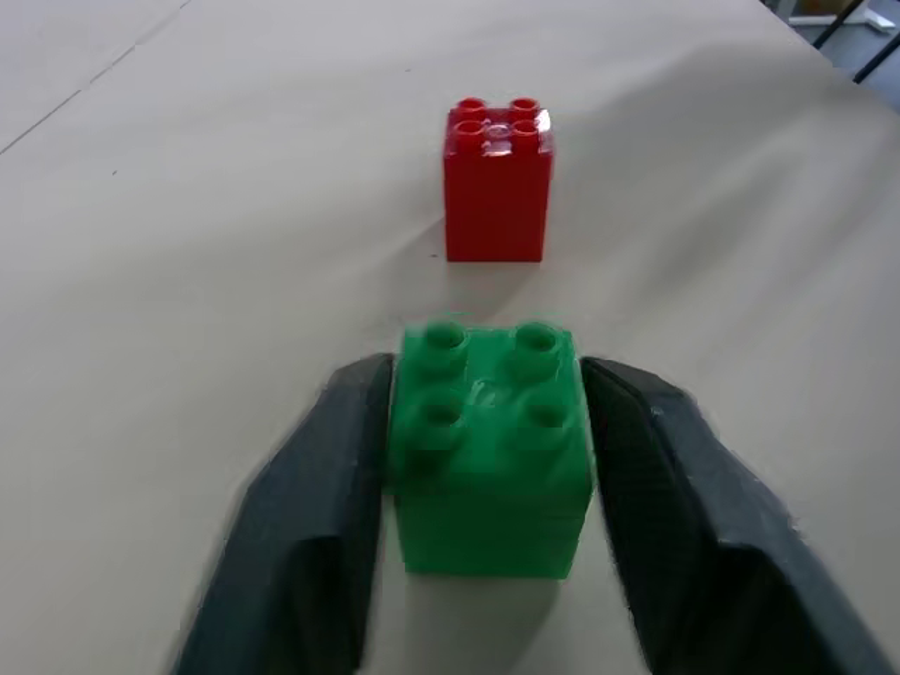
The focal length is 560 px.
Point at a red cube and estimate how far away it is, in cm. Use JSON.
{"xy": [498, 148], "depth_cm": 14.8}
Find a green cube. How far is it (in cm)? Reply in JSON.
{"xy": [488, 446], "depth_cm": 8.4}
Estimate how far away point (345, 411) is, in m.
0.079
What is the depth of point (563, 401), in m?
0.088
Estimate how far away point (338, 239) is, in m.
0.179
